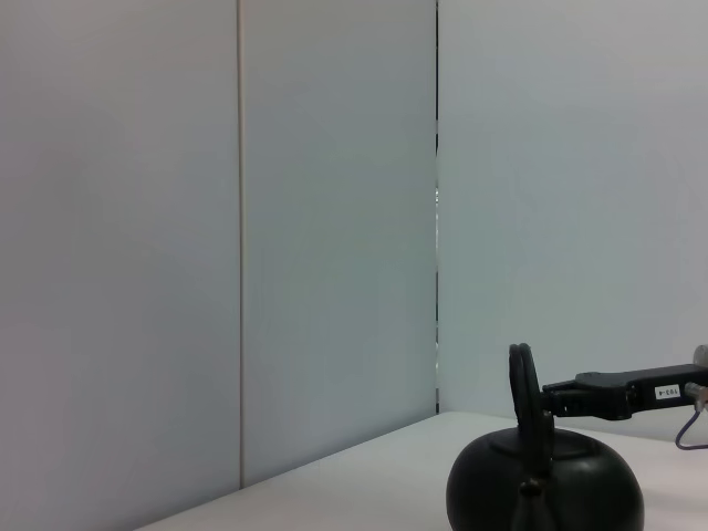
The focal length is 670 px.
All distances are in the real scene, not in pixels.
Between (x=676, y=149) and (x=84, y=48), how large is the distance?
65.1 cm

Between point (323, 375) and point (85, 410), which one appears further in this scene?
point (323, 375)

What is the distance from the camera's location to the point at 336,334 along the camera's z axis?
776 mm

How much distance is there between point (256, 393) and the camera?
671 mm

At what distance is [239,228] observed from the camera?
2.126ft

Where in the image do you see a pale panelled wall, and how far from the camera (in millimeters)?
(332, 221), 765 millimeters

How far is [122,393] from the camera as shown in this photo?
54.7 cm

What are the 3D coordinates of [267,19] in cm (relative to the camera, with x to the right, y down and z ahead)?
(-7.9, -24.8, 67.6)

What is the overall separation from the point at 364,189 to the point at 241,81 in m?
0.225

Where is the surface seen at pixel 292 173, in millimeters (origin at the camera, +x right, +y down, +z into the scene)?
(-57, -100, 708)

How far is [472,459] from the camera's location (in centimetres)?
45.6

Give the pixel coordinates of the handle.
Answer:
(523, 388)

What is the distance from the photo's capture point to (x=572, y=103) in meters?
0.862

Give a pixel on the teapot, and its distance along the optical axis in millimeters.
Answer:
(544, 499), 417 millimeters

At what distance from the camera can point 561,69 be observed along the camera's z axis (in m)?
0.868

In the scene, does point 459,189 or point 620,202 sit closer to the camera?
point 620,202

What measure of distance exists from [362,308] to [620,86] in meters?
0.415

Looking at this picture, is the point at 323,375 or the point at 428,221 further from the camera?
the point at 428,221

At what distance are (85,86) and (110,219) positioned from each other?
0.334 feet

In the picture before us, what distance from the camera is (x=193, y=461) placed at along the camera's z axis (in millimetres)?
608
